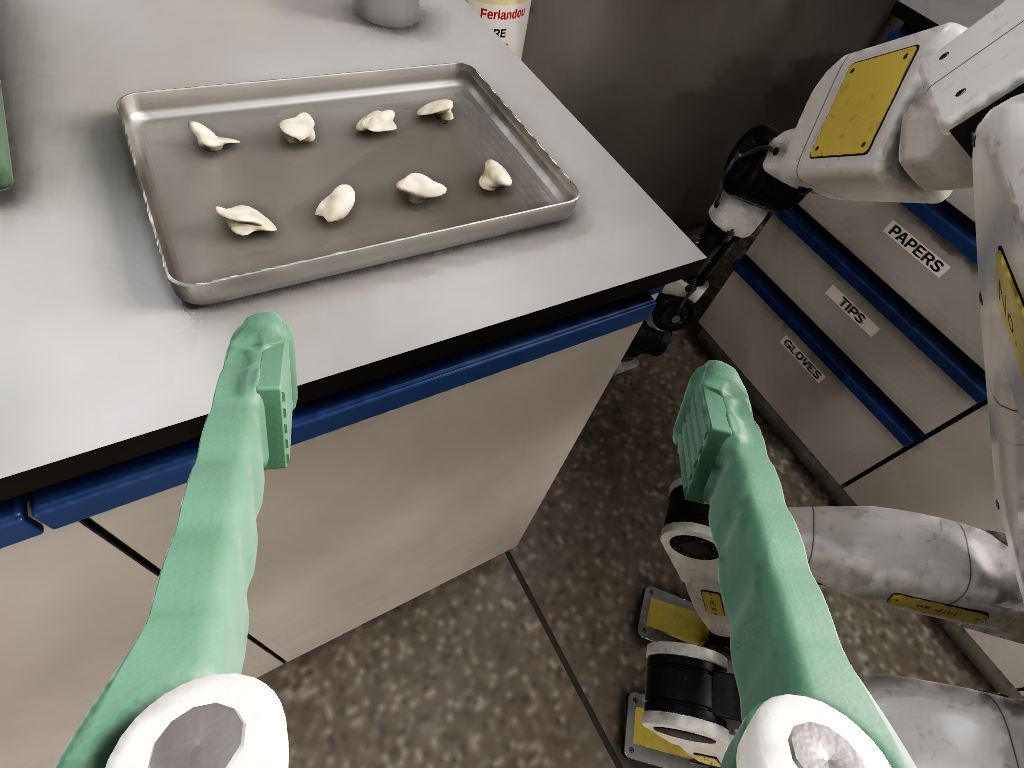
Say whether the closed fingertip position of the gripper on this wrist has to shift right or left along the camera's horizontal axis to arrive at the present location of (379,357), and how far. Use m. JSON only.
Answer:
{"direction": "left", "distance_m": 0.072}

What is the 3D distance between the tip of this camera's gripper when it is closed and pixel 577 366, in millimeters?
340

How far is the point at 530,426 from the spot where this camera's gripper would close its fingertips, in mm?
402

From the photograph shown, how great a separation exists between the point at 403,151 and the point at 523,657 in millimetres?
951

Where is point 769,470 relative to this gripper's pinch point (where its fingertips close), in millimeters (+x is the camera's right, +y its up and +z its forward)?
(68, -22, -46)

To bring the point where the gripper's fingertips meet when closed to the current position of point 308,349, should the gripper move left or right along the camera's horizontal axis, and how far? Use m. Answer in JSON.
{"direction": "left", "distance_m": 0.112}

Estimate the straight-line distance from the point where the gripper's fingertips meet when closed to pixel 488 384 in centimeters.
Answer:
27.2

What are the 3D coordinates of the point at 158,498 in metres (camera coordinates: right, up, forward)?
(-0.230, -0.074, 0.348)

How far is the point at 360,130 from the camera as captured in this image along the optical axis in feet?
1.379

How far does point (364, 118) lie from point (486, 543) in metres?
0.692

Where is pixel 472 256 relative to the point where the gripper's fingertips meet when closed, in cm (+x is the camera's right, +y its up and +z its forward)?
(-2.2, 8.8, 19.7)

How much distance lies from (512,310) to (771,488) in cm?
24.6

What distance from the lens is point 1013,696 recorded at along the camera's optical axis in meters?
1.130

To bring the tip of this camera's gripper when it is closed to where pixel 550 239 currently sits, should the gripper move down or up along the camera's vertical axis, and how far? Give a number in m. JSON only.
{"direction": "up", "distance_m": 0.106}

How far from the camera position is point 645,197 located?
17.61 inches

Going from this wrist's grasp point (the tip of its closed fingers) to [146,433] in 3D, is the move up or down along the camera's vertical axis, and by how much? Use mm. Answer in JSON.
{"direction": "down", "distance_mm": 26}

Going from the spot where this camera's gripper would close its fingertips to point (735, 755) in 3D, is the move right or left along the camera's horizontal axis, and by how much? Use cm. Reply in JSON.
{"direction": "right", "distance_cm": 3.7}

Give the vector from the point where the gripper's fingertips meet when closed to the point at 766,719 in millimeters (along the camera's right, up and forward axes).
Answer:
(39, -46, -105)

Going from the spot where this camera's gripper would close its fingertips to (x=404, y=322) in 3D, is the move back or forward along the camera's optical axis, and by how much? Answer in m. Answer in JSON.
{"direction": "forward", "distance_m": 0.155}

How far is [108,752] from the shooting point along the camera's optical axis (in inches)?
2.42
